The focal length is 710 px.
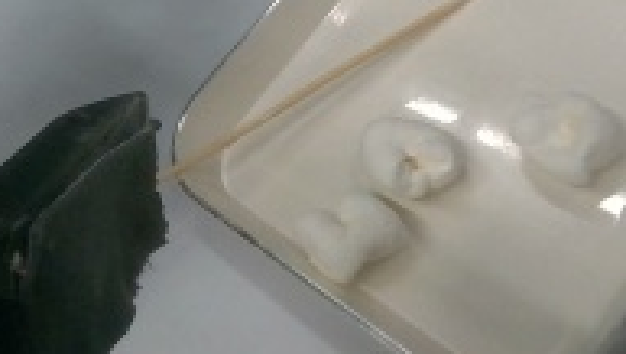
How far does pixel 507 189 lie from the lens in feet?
0.638

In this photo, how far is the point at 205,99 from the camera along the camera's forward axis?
0.239 metres

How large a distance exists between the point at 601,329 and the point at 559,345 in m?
0.013

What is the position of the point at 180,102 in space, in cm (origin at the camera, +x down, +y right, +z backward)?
(-2.9, -5.0, -27.0)

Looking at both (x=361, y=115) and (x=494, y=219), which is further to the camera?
(x=361, y=115)

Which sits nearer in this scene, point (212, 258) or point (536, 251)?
point (536, 251)

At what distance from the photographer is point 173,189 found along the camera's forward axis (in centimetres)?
24.9

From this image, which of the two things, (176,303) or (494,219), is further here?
(176,303)

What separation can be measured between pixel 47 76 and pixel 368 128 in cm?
17.0

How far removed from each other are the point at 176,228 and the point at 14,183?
167 mm

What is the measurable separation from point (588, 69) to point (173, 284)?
143 mm

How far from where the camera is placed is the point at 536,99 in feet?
0.658

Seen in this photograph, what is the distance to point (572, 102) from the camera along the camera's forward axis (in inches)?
7.52

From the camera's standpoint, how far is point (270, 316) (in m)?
0.209

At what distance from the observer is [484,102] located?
0.211m

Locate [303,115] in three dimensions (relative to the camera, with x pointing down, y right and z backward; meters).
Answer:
(-0.021, -0.003, -0.239)

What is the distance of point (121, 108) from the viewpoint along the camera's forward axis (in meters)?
0.094

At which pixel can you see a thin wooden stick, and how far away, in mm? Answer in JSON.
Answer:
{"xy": [371, 53], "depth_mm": 238}
